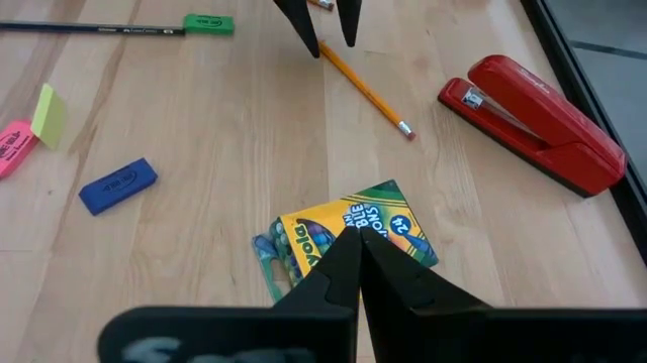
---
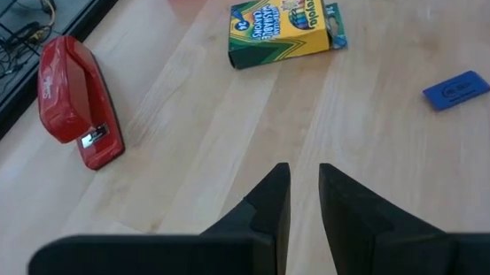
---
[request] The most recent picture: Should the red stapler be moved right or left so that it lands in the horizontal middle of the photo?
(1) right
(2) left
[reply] 1
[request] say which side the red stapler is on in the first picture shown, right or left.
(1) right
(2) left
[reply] 1
